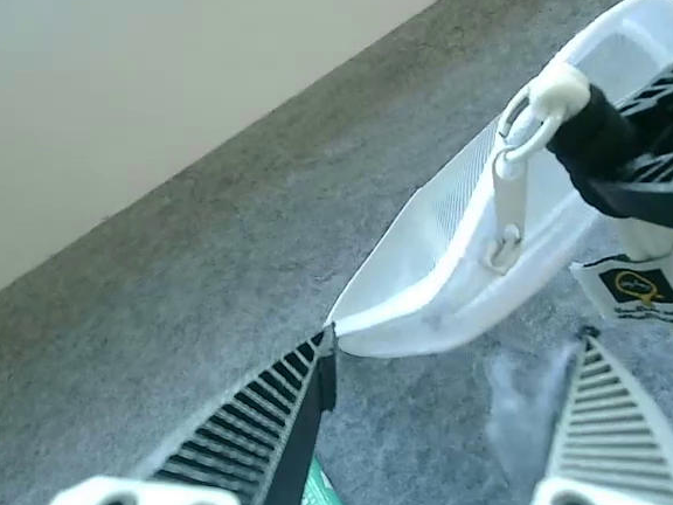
The spot at pixel x=292, y=59 — depth? Roughly is fine. Write numbers in words.
=> Fifty-two centimetres.
From where this photo was taken, how far away is the spot at pixel x=317, y=48? Roughly is fine. Write numbers in words.
=> Fifty-three centimetres.
How far is the spot at pixel x=214, y=18 away from the spot at pixel x=317, y=48? Roughly is fine. Write numbers in words.
=> Ten centimetres.
How much distance separates the camera from the spot at pixel x=74, y=188? Roughly is fine. Write numbers in words.
=> Fifty centimetres.
What is the depth separation between the spot at pixel x=635, y=420 and the spot at pixel x=359, y=23, the farther of the two? Roughly is fine. Write numbers in words.
=> Forty-four centimetres.
How far back from the lens is the spot at pixel x=508, y=449? Roughly is fine. Write numbers in words.
=> Twenty-six centimetres.
